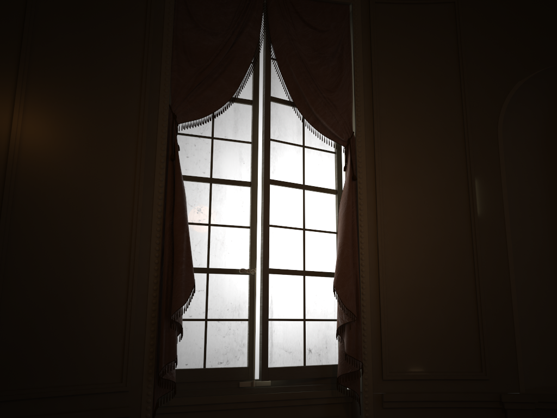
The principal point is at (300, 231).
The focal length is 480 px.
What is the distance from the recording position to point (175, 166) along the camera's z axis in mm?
2927

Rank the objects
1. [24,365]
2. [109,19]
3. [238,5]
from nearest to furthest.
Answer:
[24,365], [109,19], [238,5]

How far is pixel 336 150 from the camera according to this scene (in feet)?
12.0

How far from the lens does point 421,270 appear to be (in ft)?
10.8

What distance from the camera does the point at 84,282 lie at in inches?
102

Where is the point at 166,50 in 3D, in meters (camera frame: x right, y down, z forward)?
(-0.86, -1.16, 3.09)

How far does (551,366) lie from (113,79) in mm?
3517

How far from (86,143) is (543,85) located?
3.23 meters

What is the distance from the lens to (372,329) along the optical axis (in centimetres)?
321

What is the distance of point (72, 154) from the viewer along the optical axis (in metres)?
2.66

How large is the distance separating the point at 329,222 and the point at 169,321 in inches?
53.8

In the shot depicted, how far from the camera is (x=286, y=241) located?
3.33m

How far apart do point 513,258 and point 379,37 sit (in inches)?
74.9

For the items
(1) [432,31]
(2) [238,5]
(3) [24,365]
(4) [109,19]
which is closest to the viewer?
(3) [24,365]

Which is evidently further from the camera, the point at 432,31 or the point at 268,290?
the point at 432,31

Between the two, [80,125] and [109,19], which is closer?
[80,125]

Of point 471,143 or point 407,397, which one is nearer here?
point 407,397

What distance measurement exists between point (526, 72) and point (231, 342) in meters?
2.83

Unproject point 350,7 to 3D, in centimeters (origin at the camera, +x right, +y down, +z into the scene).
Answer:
(38, -173, 372)

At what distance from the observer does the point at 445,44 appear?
3.63 meters

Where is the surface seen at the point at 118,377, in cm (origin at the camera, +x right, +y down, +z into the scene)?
(-99, 80, 262)

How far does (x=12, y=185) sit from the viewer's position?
95.4 inches

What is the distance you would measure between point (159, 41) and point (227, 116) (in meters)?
0.66
